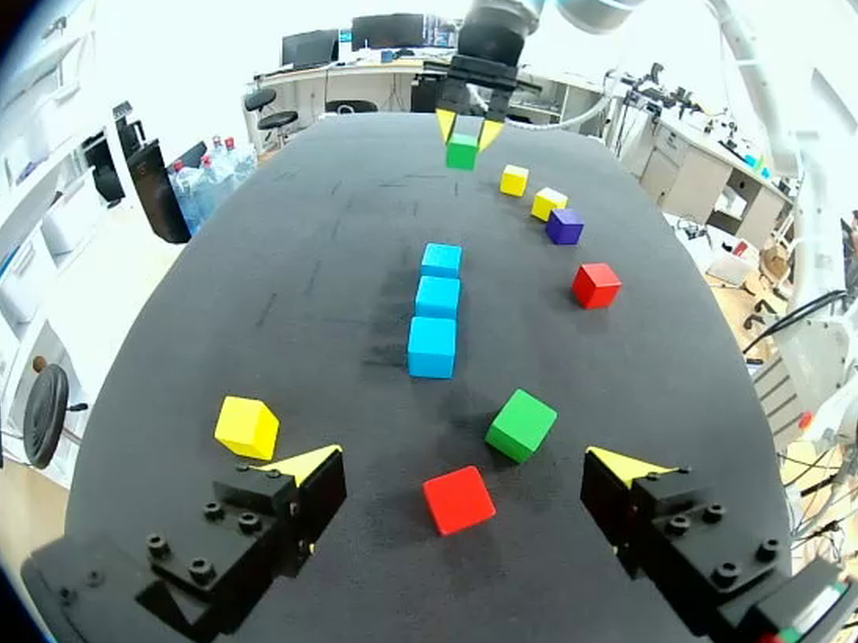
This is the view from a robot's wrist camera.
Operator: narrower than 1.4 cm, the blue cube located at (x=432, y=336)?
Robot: no
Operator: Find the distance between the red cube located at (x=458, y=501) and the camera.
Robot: approx. 15.3 cm
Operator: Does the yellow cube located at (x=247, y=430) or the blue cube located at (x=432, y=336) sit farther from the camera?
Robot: the blue cube
